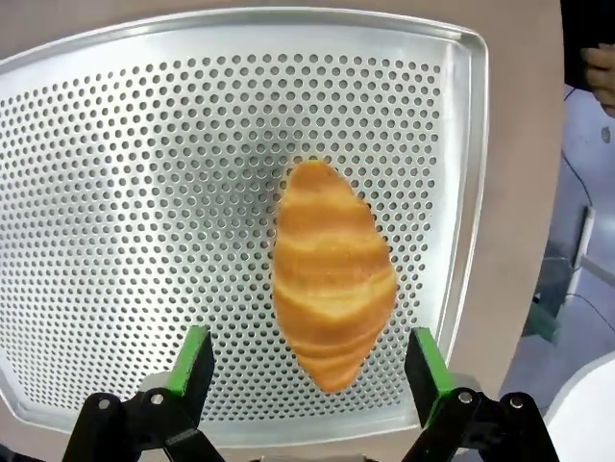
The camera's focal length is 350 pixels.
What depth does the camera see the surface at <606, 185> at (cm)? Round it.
125 cm.
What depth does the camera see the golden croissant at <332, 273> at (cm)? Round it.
16 cm.
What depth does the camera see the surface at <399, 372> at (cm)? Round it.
25 cm.
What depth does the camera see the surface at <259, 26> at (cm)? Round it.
16 cm.
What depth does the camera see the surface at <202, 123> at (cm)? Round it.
18 cm.
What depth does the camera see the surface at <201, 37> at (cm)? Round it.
16 cm.
